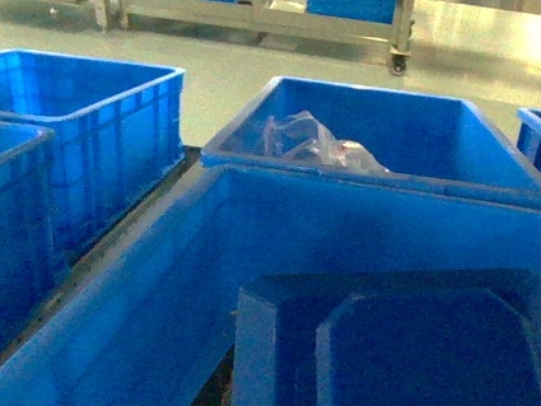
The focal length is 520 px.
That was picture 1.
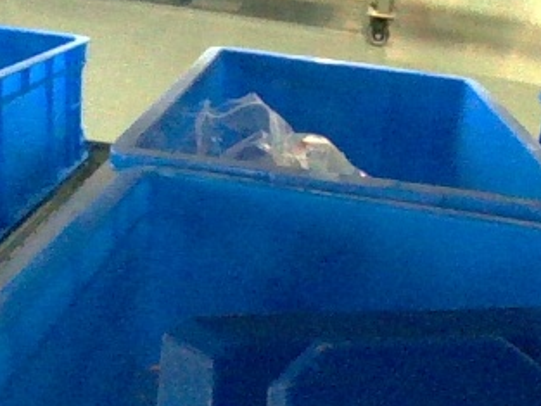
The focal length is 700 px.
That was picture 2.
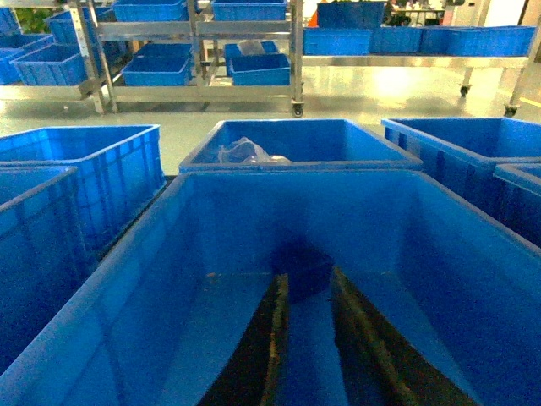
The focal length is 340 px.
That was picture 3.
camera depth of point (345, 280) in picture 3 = 3.8 inches.
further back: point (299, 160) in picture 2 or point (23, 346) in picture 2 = Point (299, 160) in picture 2.
